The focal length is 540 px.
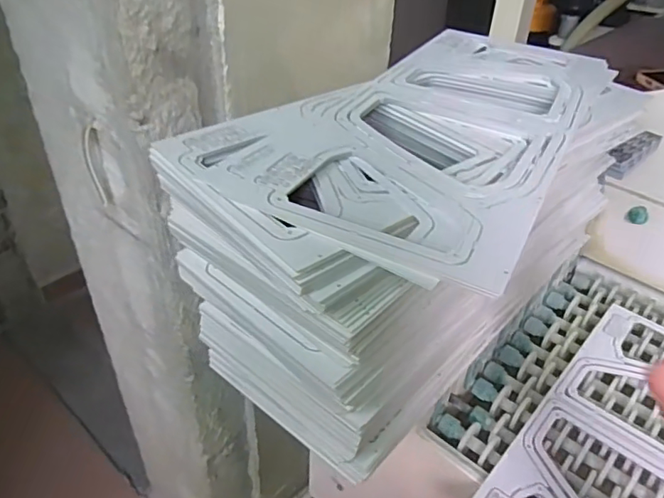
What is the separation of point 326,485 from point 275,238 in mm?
572

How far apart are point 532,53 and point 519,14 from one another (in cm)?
23.1

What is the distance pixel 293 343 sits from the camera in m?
0.355

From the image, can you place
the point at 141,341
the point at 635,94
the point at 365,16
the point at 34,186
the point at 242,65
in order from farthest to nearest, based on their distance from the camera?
the point at 34,186
the point at 141,341
the point at 365,16
the point at 242,65
the point at 635,94

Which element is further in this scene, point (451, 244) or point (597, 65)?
point (597, 65)

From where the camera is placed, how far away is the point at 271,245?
0.970ft

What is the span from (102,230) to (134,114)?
0.282 m

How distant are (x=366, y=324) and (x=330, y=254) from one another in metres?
0.052

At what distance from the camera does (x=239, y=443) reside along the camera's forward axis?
1.120m

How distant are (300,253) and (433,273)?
70 millimetres

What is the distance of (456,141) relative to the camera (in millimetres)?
400

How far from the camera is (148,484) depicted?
1469mm

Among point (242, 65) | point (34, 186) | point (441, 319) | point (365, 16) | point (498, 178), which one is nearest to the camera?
point (498, 178)

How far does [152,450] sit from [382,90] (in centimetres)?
112.0

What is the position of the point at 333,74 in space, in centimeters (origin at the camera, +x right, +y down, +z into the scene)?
(0.2, -26.1, 80.9)

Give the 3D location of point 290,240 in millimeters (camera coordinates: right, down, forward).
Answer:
(-23, -4, 296)

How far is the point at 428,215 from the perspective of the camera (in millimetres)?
318

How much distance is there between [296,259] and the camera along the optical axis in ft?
0.930

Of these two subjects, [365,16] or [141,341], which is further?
[141,341]

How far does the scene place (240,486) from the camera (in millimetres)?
1214

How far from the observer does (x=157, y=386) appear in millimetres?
1048

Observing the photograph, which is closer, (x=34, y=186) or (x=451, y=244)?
(x=451, y=244)

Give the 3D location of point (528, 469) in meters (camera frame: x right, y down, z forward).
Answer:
(0.192, 0.216, 0.528)
